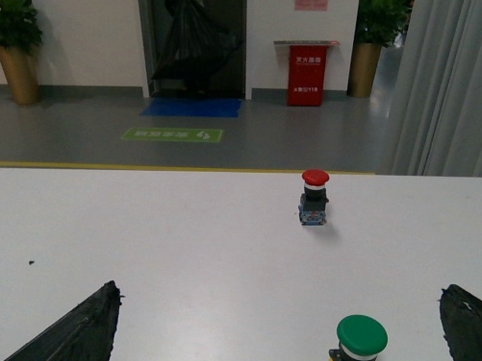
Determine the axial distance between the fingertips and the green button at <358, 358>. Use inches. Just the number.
4.5
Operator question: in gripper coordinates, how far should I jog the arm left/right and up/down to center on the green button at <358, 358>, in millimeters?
78 to the right and 170 down
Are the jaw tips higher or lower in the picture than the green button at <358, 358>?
higher
